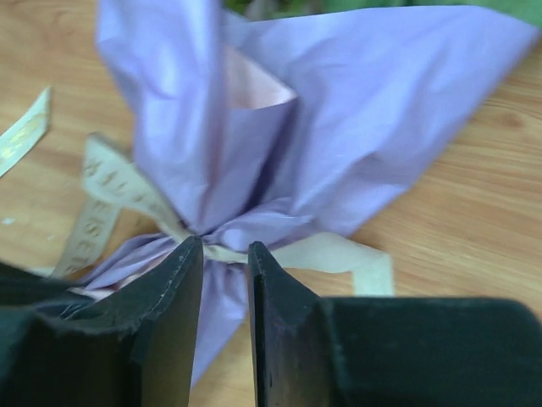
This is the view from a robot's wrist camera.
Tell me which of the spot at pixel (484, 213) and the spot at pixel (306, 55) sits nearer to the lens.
spot at pixel (306, 55)
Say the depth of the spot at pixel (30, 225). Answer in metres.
0.254
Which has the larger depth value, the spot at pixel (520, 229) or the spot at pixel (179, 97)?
spot at pixel (520, 229)
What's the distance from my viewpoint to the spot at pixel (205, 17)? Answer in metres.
0.161
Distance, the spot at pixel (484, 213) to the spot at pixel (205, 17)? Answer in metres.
0.199
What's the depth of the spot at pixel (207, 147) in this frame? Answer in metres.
0.171
